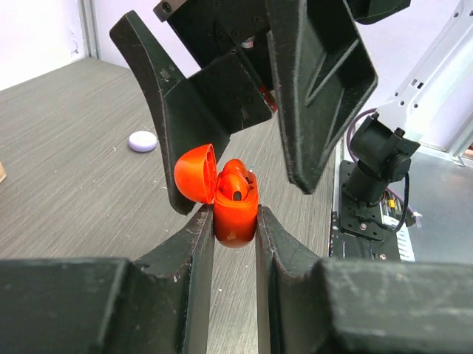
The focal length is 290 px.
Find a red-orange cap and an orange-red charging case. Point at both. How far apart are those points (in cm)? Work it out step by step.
Red-orange cap: at (196, 167), depth ≈ 12.3 cm
Orange-red charging case: at (232, 189), depth ≈ 12.5 cm
Offset across the image ≈ 1.8 cm
Depth offset = 12.5 - 12.3 = 0.2 cm
Distance = √(offset across the image² + depth offset²) = √(1.8² + 0.2²) = 1.8 cm
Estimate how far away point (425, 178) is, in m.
0.615
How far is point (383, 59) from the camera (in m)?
0.655
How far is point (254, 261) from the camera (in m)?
0.386
